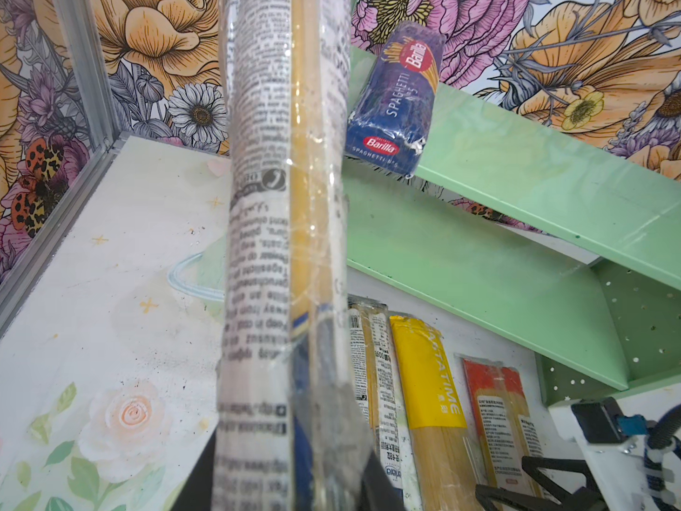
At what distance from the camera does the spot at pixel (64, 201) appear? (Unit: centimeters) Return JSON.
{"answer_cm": 46.9}

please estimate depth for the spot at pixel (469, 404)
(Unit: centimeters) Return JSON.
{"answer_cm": 50.8}

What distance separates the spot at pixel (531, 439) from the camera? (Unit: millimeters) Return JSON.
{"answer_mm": 473}

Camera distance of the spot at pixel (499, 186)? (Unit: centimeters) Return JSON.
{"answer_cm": 32.8}

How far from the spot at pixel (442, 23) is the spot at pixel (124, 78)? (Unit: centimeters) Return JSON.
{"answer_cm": 55.4}

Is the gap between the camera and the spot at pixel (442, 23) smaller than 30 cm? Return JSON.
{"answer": false}

